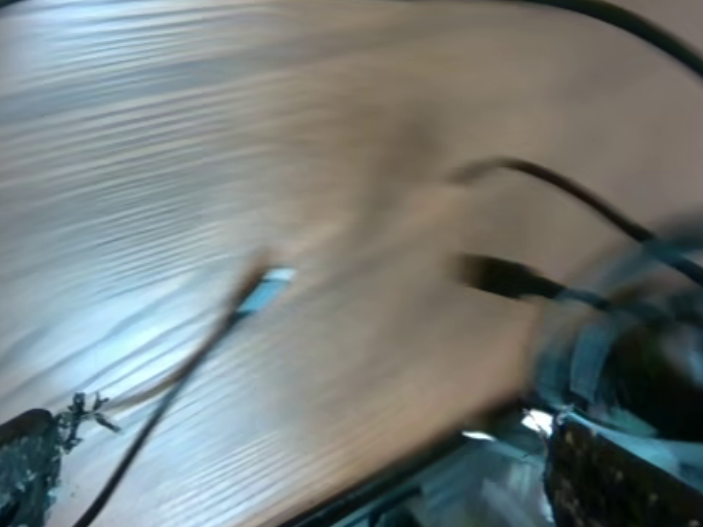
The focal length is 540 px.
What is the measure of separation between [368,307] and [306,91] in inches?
5.22

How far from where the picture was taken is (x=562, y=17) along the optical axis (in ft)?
0.98

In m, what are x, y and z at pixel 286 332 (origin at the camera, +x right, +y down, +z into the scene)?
(-0.036, 0.037, 0.288)

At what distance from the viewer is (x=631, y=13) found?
32.8 cm

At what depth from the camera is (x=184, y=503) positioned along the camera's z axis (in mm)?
300

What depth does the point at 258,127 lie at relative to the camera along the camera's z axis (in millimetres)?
230

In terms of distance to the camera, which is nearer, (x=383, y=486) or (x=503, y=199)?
(x=503, y=199)

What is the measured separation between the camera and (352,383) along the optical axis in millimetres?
333

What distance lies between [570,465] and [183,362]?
208 millimetres

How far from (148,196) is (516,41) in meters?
0.21

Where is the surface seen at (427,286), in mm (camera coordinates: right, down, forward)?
(46, 14, 333)

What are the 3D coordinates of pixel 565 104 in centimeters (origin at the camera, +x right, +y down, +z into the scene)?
(12.8, -9.6, 33.0)

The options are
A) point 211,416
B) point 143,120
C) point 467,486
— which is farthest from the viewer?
point 467,486

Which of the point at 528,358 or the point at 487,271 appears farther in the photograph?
the point at 528,358

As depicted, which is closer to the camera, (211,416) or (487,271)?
(211,416)

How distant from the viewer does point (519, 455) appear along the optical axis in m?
0.45

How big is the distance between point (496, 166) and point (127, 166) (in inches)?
8.26

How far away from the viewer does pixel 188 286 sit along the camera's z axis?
9.60 inches

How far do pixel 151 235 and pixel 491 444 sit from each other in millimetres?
323

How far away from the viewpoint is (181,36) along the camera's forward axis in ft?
0.65

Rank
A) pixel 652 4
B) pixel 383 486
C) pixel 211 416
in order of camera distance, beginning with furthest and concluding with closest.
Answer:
pixel 383 486, pixel 652 4, pixel 211 416

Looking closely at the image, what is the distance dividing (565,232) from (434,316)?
11.8 centimetres

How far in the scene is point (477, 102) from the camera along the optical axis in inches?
11.49
